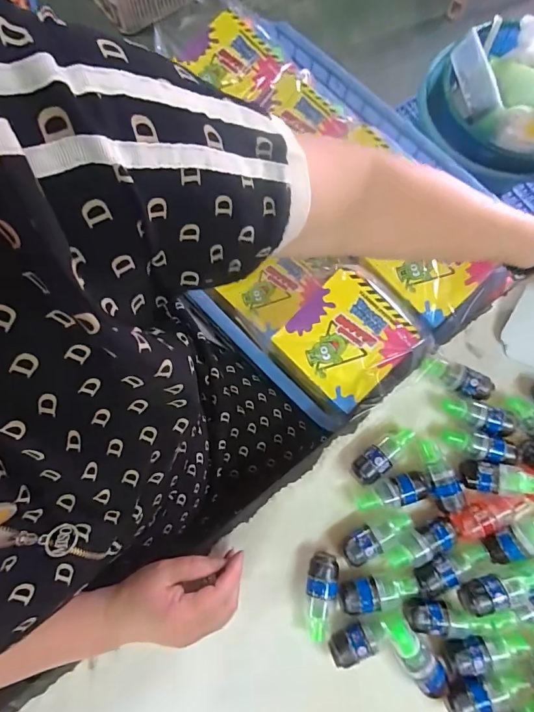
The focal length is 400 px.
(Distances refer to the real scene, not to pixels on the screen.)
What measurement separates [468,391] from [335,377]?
0.145 m

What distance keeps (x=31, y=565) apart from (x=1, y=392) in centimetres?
13.2

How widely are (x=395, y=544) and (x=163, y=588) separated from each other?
0.228 metres

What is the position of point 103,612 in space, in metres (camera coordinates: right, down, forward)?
(-0.146, 0.230, 0.356)

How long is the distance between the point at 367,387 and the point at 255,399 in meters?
0.147

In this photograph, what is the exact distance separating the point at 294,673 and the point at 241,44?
77.8cm

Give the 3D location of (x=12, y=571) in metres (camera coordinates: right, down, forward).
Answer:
(-0.153, 0.129, 0.238)

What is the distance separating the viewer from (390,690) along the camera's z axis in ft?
1.255

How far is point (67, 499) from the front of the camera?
0.826 feet

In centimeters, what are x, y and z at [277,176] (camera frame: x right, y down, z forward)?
(0.6, -10.6, 23.5)

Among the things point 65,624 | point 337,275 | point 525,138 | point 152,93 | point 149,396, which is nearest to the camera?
point 152,93

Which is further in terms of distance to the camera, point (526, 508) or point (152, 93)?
point (526, 508)

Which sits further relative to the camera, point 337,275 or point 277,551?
point 337,275

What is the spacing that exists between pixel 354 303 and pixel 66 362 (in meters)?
0.354

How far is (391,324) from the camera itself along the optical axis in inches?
18.66

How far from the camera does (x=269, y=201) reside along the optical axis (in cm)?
24.1

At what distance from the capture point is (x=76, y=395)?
216mm

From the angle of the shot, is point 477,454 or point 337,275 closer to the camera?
point 477,454

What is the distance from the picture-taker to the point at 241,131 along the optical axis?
0.703ft

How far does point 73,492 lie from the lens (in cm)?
25.1

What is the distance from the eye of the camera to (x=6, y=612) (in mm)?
231

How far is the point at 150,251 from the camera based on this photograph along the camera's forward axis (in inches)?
8.23

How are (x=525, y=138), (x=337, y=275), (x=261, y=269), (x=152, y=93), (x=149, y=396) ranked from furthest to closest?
(x=525, y=138) > (x=261, y=269) > (x=337, y=275) > (x=149, y=396) > (x=152, y=93)
